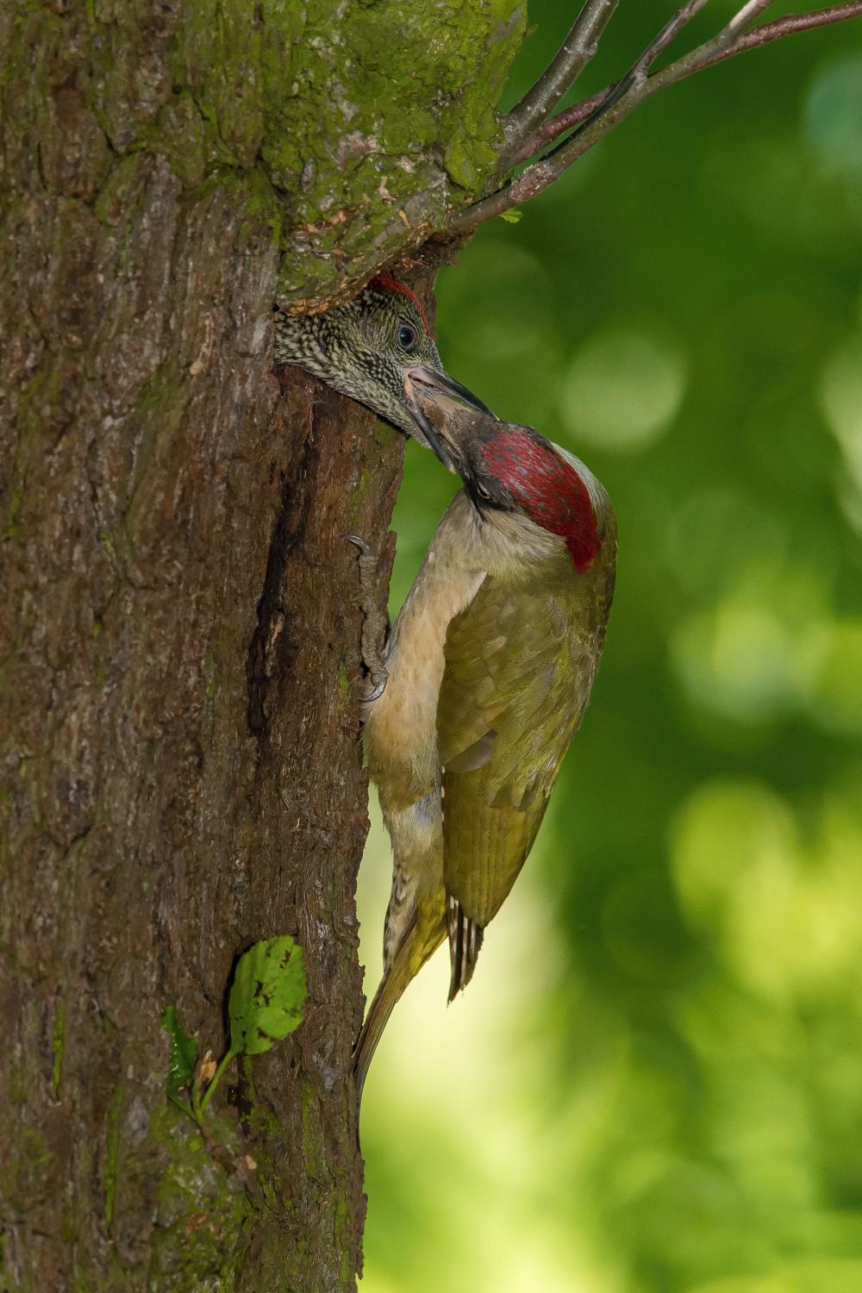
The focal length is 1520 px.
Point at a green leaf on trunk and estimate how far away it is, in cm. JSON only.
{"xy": [266, 996], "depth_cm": 50.4}
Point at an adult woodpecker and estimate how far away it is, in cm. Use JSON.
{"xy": [484, 690], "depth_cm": 66.5}
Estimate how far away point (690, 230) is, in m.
0.85
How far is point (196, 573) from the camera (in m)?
0.49
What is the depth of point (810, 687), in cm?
85.3
